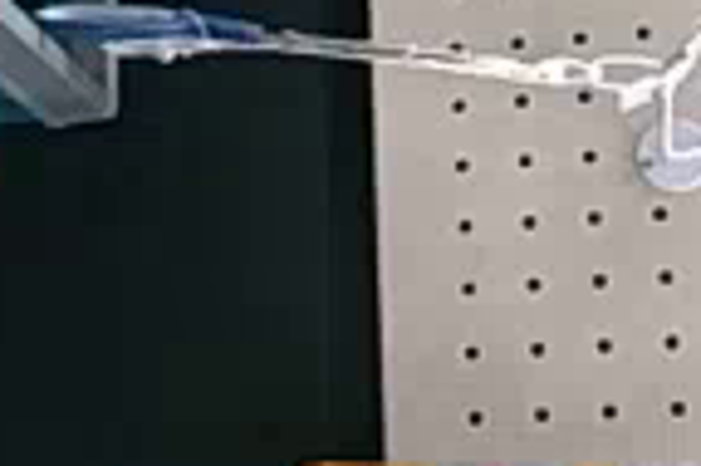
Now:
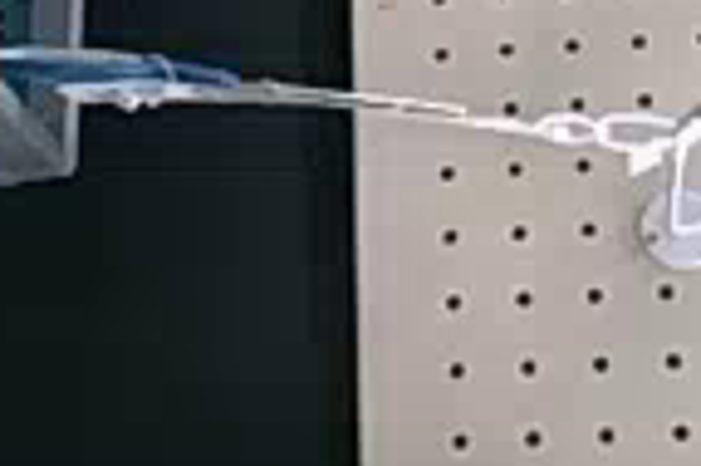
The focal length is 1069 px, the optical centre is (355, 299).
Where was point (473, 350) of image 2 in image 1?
[483, 270]
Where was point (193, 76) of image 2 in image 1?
[223, 30]
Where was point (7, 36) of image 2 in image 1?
out of view
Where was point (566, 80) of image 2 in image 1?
[569, 16]
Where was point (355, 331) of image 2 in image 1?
[376, 253]
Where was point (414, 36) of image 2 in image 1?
out of view
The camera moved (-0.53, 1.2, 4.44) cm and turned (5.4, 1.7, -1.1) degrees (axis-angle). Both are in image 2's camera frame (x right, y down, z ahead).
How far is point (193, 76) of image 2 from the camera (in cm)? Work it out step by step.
In image 1: (223, 30)
Lens distortion: small
Corrected for the turn = (223, 30) rotated by (-5.4, -1.7, 1.1) degrees = (198, 131)
Disparity in y = 131 - 76 = 55 px
Pixels from centre = 131 - 299 = -168 px
Depth = (focal length · move down - pixels from centre · move ahead) / disparity = (1069 · 1.2 - (-168) · 4.44) / 55 = (1282.8 - (-745.92)) / 55 = 2028.72 / 55 = 36.9 cm
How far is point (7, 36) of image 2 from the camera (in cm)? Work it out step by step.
In image 1: out of view, so can't triangulate
Depth ≈ 45.1 cm
